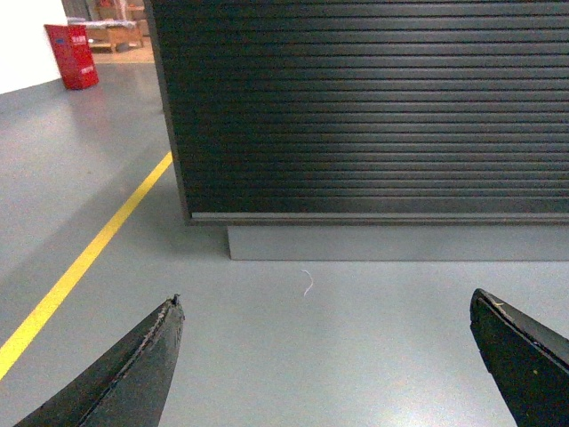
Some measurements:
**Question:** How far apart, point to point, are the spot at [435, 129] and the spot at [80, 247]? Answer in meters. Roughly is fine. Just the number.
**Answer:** 1.04

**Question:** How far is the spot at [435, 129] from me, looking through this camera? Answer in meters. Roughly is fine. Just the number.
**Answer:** 0.79

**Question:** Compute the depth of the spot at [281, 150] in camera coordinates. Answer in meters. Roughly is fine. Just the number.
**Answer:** 0.82

